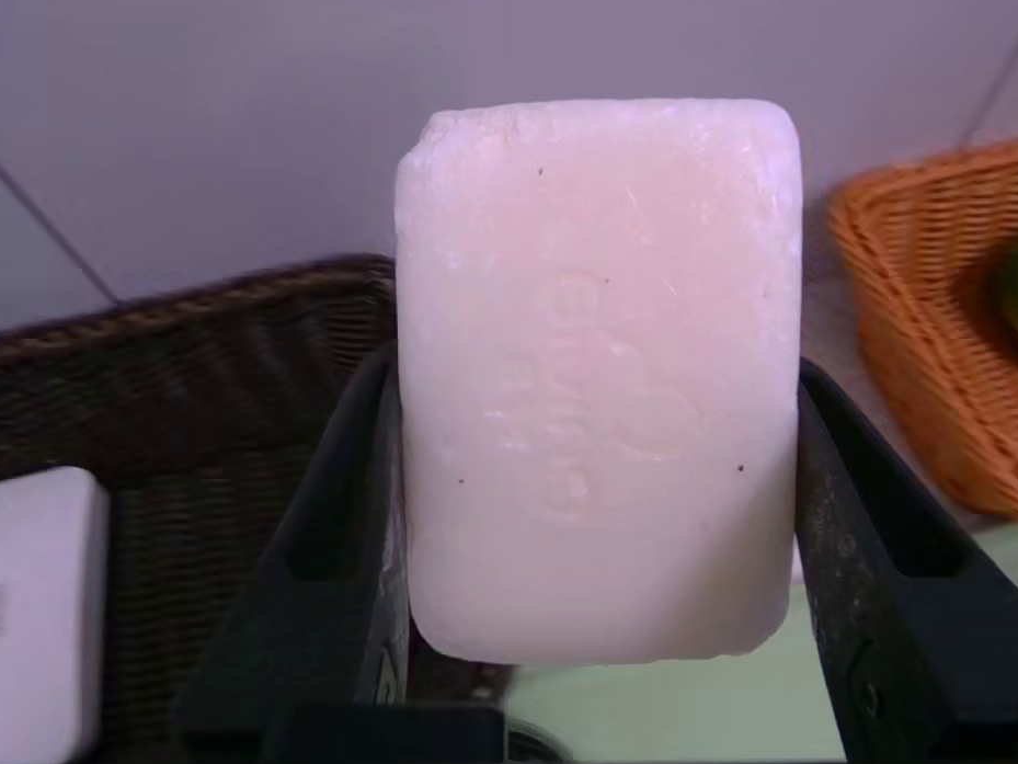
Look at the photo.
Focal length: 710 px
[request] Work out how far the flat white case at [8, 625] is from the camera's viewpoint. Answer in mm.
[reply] 287 mm
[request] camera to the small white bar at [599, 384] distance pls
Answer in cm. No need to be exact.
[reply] 11 cm
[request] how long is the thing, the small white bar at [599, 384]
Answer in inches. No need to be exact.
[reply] 4 in
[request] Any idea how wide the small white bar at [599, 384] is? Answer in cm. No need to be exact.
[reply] 6 cm
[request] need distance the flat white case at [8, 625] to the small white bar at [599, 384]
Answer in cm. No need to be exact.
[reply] 31 cm
